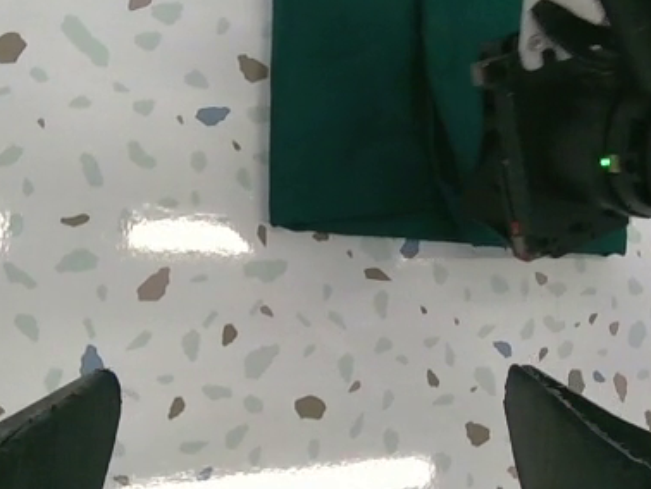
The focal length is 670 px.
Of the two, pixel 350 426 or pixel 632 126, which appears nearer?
pixel 632 126

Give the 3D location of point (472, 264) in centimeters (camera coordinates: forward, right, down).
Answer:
(44.0, 9.7, 1.3)

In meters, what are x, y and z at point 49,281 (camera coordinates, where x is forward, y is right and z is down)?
(0.351, -0.143, 0.019)

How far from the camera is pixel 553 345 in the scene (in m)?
0.455

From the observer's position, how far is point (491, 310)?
0.441m

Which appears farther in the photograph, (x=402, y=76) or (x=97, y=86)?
(x=402, y=76)

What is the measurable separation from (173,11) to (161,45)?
0.073 ft

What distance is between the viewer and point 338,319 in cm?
40.4

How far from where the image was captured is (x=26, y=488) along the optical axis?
0.336 feet

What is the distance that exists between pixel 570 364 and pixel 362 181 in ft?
0.659

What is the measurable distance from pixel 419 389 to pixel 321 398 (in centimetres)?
6.5

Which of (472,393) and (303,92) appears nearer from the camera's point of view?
(303,92)

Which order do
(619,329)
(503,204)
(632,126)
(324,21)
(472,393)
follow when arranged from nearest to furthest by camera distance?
1. (632,126)
2. (503,204)
3. (324,21)
4. (472,393)
5. (619,329)

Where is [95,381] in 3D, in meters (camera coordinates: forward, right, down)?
(0.134, -0.046, 0.027)

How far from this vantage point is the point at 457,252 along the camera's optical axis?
1.432ft

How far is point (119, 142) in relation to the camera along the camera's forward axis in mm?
371

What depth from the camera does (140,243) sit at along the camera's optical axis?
369 millimetres

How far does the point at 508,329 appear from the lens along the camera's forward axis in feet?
1.457

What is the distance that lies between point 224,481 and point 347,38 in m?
0.262

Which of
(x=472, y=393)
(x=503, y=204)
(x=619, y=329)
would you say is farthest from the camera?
(x=619, y=329)

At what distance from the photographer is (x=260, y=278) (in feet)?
1.280

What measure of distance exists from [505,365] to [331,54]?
0.228m

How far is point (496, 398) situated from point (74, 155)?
11.66 inches
